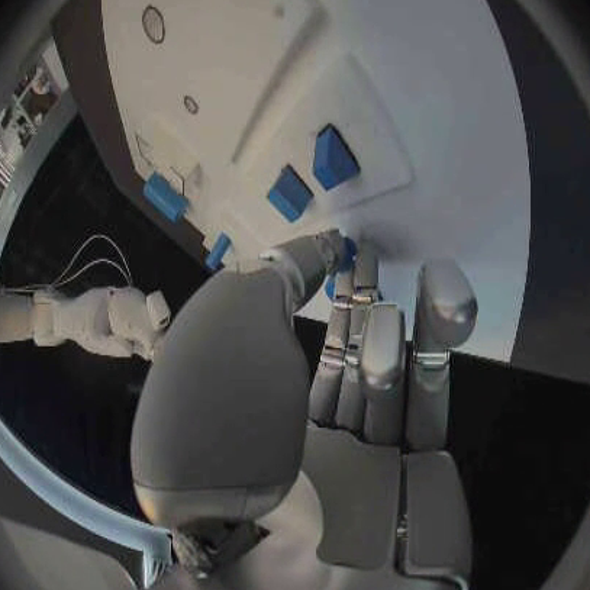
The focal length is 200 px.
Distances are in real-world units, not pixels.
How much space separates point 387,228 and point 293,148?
6.4 cm

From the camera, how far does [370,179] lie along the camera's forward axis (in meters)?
0.084

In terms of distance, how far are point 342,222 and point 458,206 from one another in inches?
2.80

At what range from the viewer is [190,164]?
15.6 cm

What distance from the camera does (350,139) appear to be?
0.246 ft

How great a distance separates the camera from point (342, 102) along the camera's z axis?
65mm

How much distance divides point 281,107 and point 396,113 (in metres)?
0.053

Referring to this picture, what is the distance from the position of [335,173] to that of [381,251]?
2.57 inches

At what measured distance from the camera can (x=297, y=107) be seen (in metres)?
0.077

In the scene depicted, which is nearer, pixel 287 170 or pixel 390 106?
pixel 390 106

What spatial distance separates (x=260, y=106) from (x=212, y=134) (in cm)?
5.2

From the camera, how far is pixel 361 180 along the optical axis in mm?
87

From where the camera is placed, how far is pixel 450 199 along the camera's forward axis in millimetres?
71

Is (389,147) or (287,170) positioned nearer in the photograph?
(389,147)

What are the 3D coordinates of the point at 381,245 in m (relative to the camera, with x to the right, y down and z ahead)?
(0.056, -0.026, 0.120)

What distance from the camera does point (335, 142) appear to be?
0.075 meters

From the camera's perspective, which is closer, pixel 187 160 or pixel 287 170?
pixel 287 170

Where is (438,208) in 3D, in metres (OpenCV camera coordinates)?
(0.069, -0.035, 0.078)

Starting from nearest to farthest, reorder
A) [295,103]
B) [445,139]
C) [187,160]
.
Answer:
1. [445,139]
2. [295,103]
3. [187,160]

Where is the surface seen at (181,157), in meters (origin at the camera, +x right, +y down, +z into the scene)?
(-0.104, -0.104, 0.151)

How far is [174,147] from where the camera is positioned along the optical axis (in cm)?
14.5

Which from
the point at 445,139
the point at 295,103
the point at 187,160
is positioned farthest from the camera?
the point at 187,160

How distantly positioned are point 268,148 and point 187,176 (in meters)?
0.102
